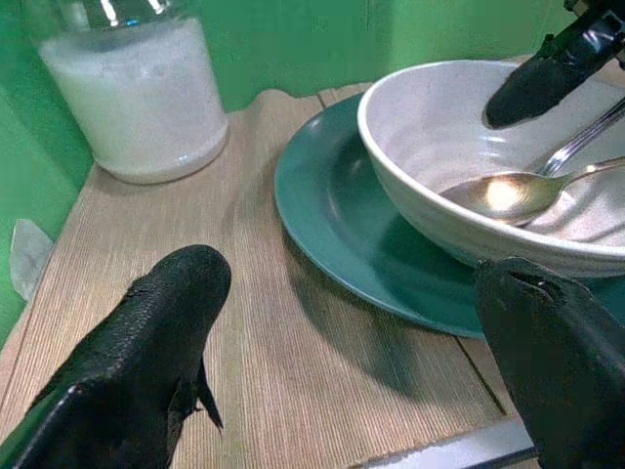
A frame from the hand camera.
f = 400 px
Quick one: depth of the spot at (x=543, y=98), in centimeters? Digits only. 21.0
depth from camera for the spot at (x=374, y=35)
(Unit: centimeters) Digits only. 37.0
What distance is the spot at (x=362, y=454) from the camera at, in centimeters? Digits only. 15.8
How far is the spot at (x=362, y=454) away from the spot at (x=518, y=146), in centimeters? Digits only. 19.4
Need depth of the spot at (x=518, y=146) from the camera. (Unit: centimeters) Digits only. 24.1
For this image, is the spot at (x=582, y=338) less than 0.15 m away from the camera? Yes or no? yes
